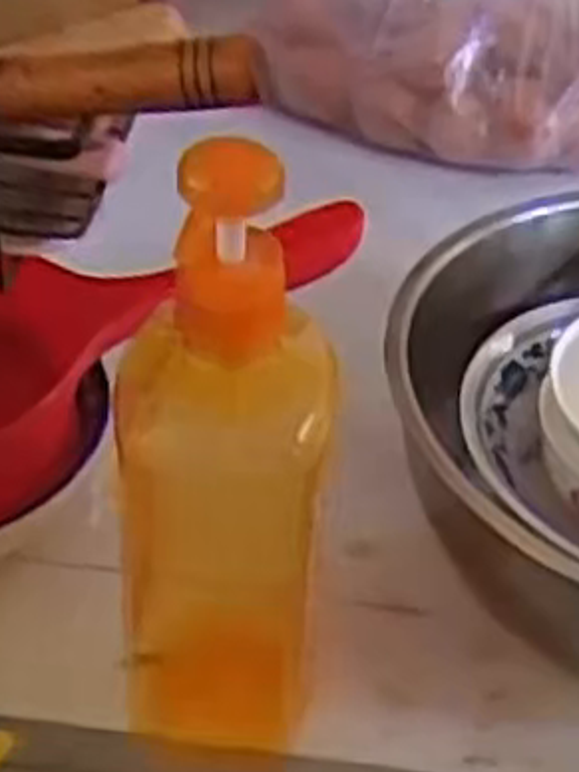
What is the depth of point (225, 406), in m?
0.465
